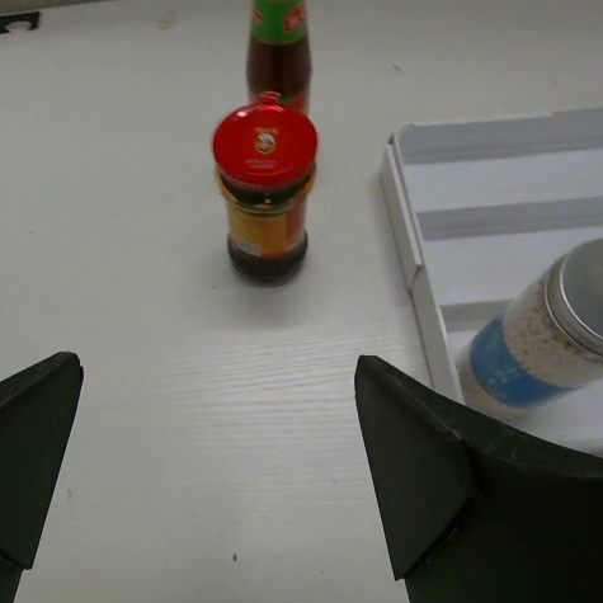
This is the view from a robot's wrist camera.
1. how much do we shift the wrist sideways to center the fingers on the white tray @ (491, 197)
Right by 22.5 cm
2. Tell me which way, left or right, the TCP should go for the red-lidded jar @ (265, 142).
Right
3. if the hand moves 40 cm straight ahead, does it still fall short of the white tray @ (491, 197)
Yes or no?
No
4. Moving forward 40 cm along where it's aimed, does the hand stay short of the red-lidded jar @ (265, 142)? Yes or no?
No
